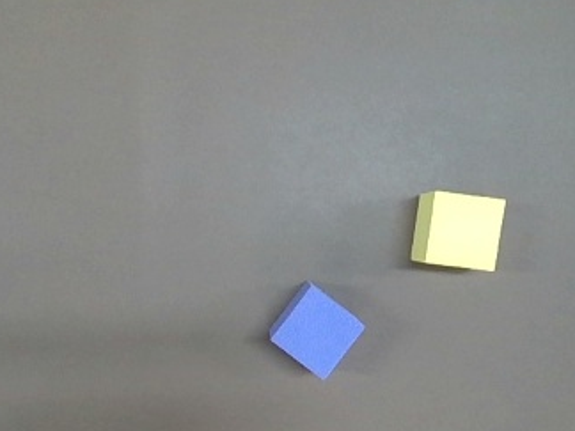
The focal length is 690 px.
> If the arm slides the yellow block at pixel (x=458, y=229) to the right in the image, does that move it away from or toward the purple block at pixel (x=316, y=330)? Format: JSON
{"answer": "away from"}
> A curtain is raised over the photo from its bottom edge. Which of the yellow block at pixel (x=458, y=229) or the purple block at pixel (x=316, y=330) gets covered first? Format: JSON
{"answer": "the purple block"}
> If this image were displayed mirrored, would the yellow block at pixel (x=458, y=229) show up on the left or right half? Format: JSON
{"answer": "left"}
